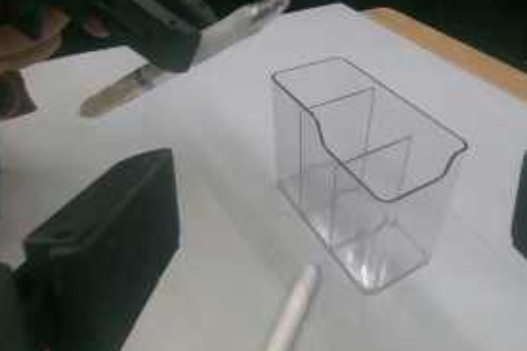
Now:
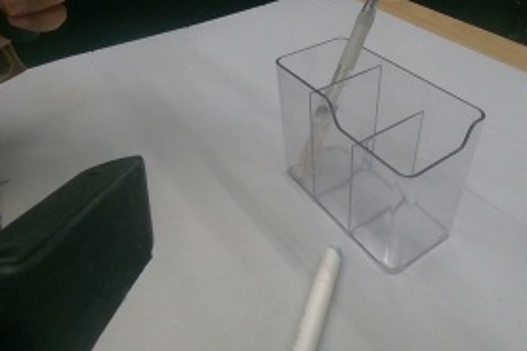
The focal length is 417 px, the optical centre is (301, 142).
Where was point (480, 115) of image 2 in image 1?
[463, 145]
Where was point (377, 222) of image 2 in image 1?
[358, 242]
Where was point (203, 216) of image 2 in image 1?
[190, 222]
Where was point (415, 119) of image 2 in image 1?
[402, 143]
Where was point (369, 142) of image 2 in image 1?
[353, 163]
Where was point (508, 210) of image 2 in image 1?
[492, 240]
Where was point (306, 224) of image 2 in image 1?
[290, 237]
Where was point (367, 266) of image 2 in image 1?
[345, 284]
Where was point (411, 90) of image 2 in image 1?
[400, 115]
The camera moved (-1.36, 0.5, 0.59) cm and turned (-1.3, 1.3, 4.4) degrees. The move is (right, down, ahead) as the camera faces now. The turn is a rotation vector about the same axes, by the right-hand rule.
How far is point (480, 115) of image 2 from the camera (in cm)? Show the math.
In image 1: (463, 145)
Lens distortion: small
Corrected for the turn = (463, 145) rotated by (1.3, -1.3, -4.4) degrees = (452, 124)
Disparity in x = 452 − 480 = -28 px
Pixels from centre = 452 − 301 = 151 px
Depth = (focal length × move right − pixels from centre × move ahead) ÷ disparity = (417 × (-1.36) − 151 × 0.59) ÷ (-28) = (-567.12 − 89.09) ÷ (-28) = -656.21 ÷ (-28) = 23.4 cm
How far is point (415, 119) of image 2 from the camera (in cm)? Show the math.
In image 1: (402, 143)
Lens distortion: small
Corrected for the turn = (402, 143) rotated by (1.3, -1.3, -4.4) degrees = (392, 126)
Disparity in x = 392 − 415 = -23 px
Pixels from centre = 392 − 301 = 91 px
Depth = (focal length × move right − pixels from centre × move ahead) ÷ disparity = (417 × (-1.36) − 91 × 0.59) ÷ (-23) = (-567.12 − 53.69) ÷ (-23) = -620.81 ÷ (-23) = 27.0 cm
